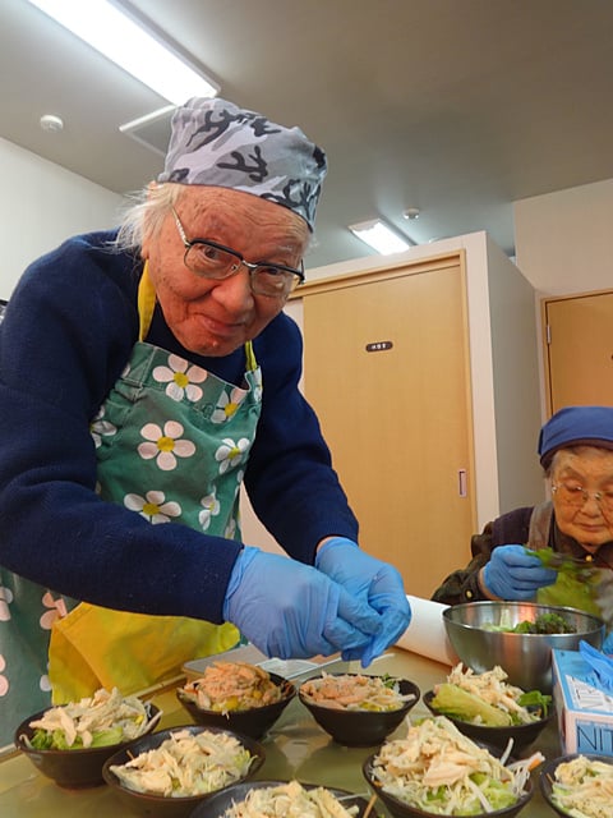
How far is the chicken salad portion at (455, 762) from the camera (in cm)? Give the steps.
Endpoints: (381, 746), (528, 798)
Actual size ~ 16.9 cm
Size in the image = sqrt((528 - 381)**2 + (798 - 746)**2) = 156 px
Focal length ~ 660 px
Depth = focal length * actual size / size in the image = 660 * 16.9 / 156 = 71.5 cm
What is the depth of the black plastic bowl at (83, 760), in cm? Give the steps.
Endpoints: (16, 738), (160, 720)
Actual size ~ 16.2 cm
Size in the image = sqrt((160 - 16)**2 + (738 - 720)**2) = 145 px
Depth = focal length * actual size / size in the image = 660 * 16.2 / 145 = 73.7 cm
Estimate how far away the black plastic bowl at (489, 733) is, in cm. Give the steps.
Endpoints: (423, 702), (549, 720)
Actual size ~ 16.0 cm
Size in the image = sqrt((549 - 423)**2 + (720 - 702)**2) = 127 px
Depth = focal length * actual size / size in the image = 660 * 16.0 / 127 = 83.1 cm
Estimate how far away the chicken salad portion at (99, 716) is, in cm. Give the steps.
Endpoints: (25, 743), (156, 709)
Actual size ~ 17.0 cm
Size in the image = sqrt((156 - 25)**2 + (743 - 709)**2) = 135 px
Depth = focal length * actual size / size in the image = 660 * 17.0 / 135 = 83.1 cm
